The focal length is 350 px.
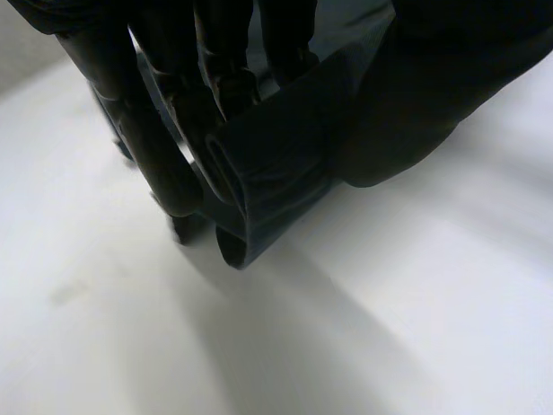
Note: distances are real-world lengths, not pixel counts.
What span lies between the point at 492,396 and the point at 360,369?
0.320ft

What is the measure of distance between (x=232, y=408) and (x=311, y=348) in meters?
0.082

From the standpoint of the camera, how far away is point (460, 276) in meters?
0.319

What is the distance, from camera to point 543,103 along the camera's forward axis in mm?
410

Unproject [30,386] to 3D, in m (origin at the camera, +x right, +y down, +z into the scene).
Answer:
(-0.231, 0.168, 0.325)

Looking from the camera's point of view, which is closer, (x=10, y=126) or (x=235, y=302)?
(x=235, y=302)

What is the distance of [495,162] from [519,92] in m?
0.119

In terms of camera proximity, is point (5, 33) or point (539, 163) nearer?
point (539, 163)

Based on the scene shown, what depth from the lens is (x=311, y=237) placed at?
0.365 metres

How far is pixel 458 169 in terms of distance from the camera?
381 mm

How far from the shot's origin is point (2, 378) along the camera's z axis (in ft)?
1.090

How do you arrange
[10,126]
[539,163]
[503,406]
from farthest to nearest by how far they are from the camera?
[10,126] > [539,163] > [503,406]

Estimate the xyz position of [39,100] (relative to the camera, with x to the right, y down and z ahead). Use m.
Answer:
(-0.411, -0.186, 0.604)

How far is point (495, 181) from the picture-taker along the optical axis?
0.365 m

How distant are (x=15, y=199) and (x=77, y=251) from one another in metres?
0.146

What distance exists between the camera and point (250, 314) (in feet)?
1.086

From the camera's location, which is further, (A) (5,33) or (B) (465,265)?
(A) (5,33)

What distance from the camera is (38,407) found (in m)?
0.315

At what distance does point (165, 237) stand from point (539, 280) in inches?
14.47

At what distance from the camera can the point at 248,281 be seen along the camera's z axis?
349mm

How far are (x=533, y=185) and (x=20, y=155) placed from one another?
0.664m

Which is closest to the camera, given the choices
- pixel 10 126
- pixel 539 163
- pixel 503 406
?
pixel 503 406

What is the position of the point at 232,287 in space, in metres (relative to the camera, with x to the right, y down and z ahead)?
(-0.044, 0.080, 0.348)
